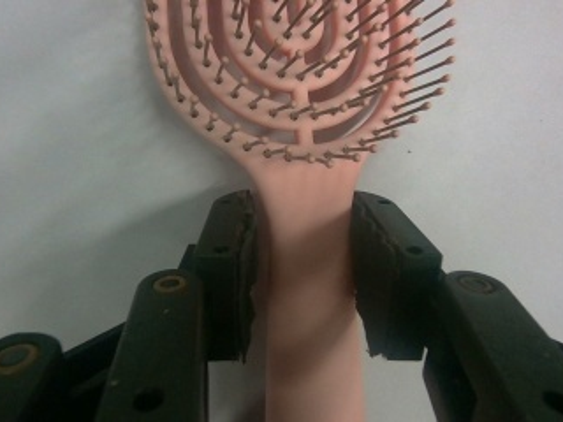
(1) From this vantage point, how far off is the pink hairbrush at (301, 113)? In inches, please.
Solution: About 3 inches.
(2) From this vantage point, how far off is pixel (352, 271)? In inches, please.
Solution: About 4 inches.
(3) From this vantage point, how far off is pixel (398, 27)? In inches, please.
Solution: About 4 inches.
(4) From this vantage point, how far off is pixel (382, 152)? In inches, please.
Solution: About 5 inches.
(5) From this vantage point, how far off is pixel (159, 174)? In inches, please.
Solution: About 4 inches.
(6) From this vantage point, how far off is pixel (412, 141)? In inches, please.
Solution: About 5 inches.
